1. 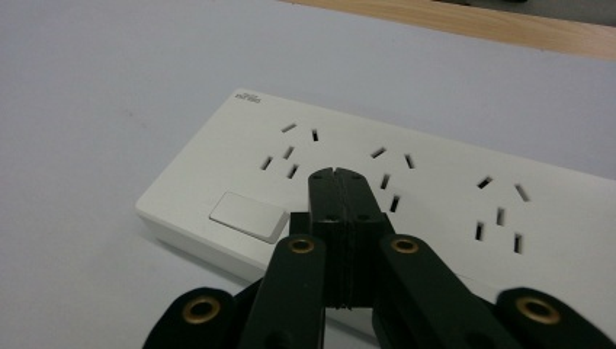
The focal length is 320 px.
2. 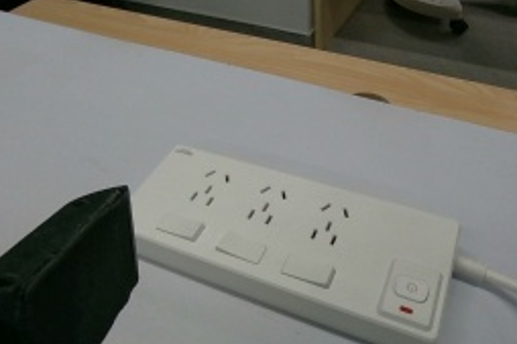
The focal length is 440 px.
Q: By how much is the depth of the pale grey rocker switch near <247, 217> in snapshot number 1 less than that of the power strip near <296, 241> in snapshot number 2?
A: 15.1 cm
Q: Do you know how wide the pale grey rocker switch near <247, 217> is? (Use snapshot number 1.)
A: 1.2 cm
